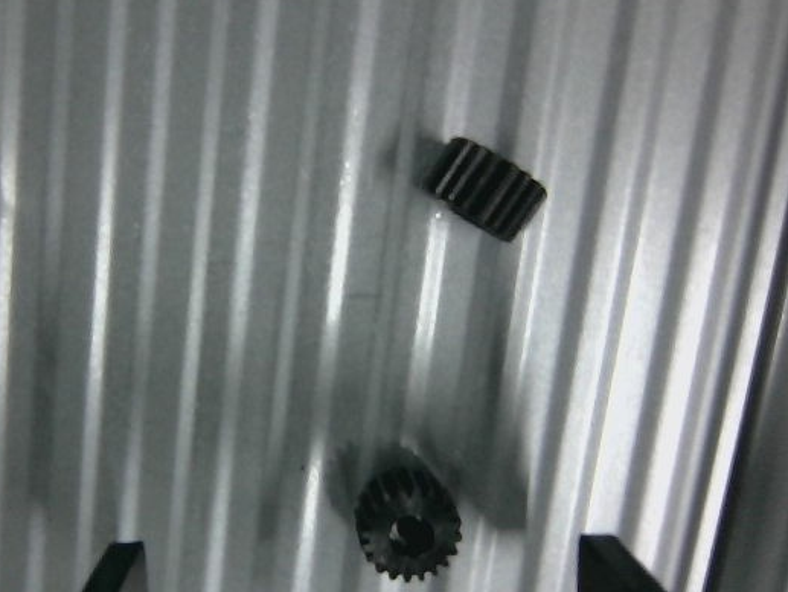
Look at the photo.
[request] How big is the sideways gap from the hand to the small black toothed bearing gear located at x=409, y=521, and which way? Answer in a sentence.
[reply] The left/right gap between the gripper fingers and the small black toothed bearing gear located at x=409, y=521 measures 1 centimeter right.
